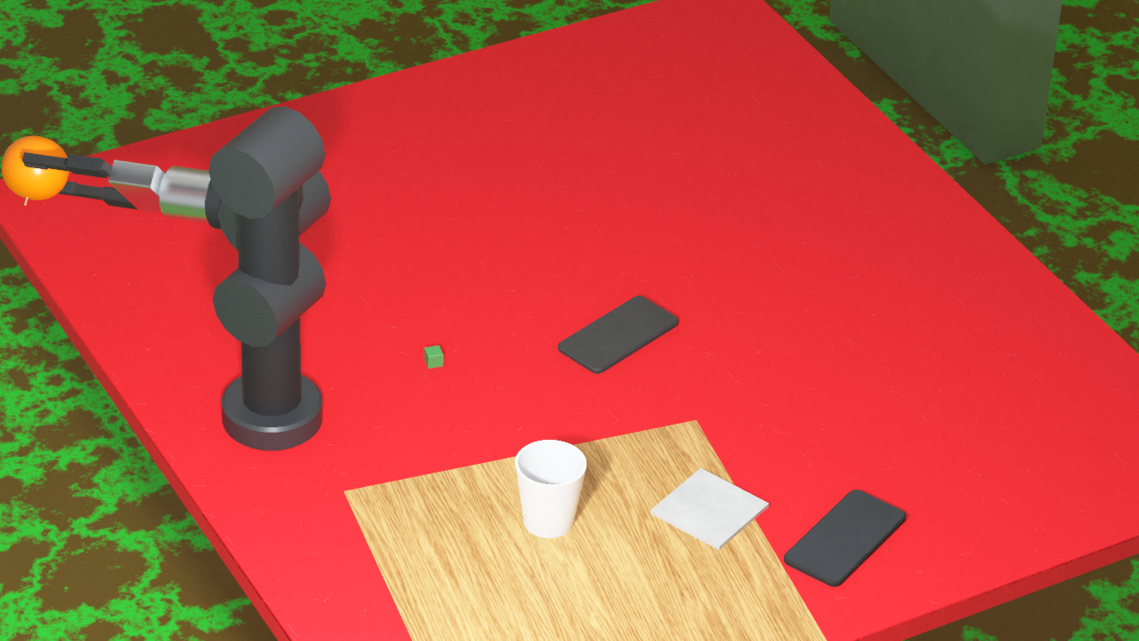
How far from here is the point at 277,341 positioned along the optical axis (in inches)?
155.12

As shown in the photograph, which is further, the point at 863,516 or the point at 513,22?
the point at 513,22

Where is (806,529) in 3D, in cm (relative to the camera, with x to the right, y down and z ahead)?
(26.7, 23.5, 393.5)

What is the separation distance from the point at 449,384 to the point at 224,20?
1875mm

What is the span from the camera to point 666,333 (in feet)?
13.807

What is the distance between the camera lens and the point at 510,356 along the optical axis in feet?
13.657

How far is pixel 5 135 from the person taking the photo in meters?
5.564

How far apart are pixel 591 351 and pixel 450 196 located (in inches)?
14.29

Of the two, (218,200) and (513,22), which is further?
(513,22)

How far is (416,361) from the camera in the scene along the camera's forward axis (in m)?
4.148

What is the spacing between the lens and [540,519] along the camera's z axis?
388.7cm

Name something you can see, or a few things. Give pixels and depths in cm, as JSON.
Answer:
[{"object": "tile", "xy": [709, 508], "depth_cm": 394.7}]

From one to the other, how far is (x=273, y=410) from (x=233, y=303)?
6.28 inches

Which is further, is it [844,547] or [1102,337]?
[1102,337]

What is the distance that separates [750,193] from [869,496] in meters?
0.603

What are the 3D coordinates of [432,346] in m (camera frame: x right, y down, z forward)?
(-0.162, 0.031, 4.142)

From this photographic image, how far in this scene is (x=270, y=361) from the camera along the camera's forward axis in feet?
12.976

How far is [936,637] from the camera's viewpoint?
4.716 meters
